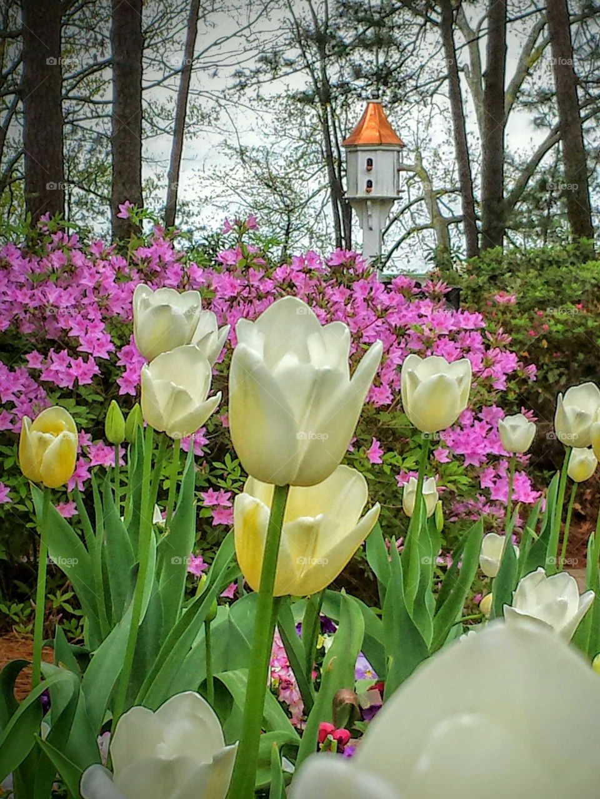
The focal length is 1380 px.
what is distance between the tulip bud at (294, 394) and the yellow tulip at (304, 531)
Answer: 7.9 cm
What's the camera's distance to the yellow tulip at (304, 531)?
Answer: 71.0 cm
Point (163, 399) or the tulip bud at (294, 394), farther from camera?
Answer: Point (163, 399)
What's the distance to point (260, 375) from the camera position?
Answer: 67.1 cm
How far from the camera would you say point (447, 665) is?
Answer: 48.6 cm
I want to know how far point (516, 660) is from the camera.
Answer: 48.2 cm
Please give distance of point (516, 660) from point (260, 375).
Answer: 23.5 cm
